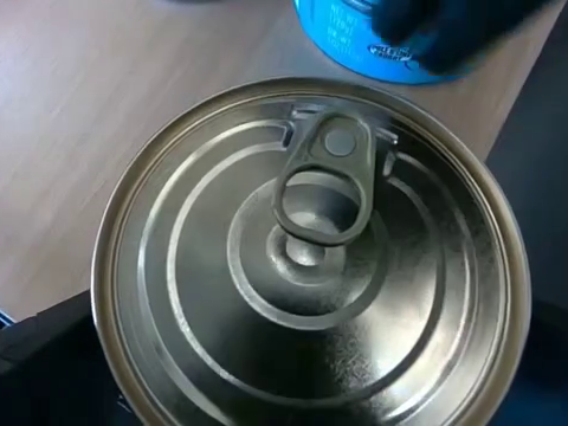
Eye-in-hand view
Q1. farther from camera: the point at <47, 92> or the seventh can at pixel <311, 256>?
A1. the point at <47, 92>

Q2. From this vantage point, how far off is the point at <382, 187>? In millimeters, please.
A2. 86 mm

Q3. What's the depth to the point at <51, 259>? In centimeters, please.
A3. 12.6 cm

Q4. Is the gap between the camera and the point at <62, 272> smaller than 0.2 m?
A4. yes

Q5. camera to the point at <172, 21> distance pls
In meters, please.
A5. 0.143 m

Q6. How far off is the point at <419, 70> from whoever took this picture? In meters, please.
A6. 0.129 m

